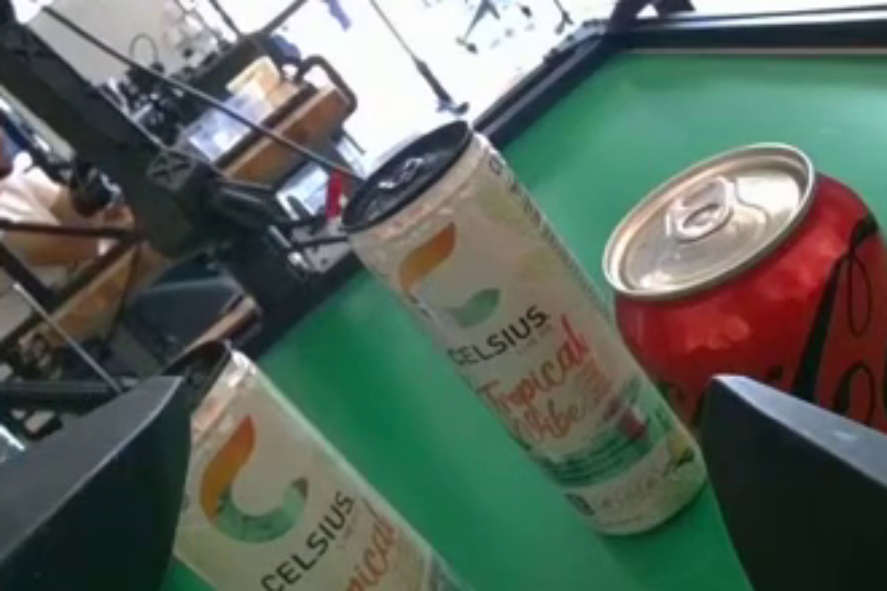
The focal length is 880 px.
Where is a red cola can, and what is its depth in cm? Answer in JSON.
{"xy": [756, 278], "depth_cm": 19.2}
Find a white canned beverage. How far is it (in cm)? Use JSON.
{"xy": [452, 237], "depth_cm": 27.1}
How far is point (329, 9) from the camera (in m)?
3.51
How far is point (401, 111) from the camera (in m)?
3.60
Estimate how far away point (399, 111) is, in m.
3.60
